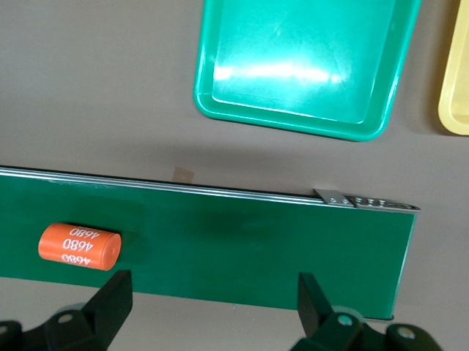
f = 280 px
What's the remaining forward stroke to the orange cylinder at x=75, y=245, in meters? 0.171 m.
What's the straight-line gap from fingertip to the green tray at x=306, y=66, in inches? 12.2 in.
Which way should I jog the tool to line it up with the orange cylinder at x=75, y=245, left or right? Left.
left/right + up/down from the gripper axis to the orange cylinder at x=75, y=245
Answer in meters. Left: 0.180 m and down: 0.043 m.
